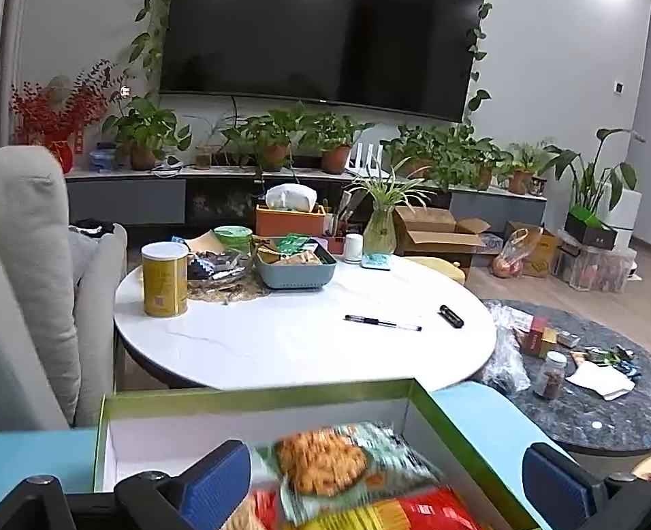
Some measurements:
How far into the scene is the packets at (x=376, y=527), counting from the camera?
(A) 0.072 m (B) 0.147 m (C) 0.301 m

C

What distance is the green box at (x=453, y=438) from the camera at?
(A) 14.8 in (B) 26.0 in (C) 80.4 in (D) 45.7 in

A

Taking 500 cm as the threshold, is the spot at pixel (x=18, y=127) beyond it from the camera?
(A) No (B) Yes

A

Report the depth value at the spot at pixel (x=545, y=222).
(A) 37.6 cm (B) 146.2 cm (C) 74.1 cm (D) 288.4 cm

D

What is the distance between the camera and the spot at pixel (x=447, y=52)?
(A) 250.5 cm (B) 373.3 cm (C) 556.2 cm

A

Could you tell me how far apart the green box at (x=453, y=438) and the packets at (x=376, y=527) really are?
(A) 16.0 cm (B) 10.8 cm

B

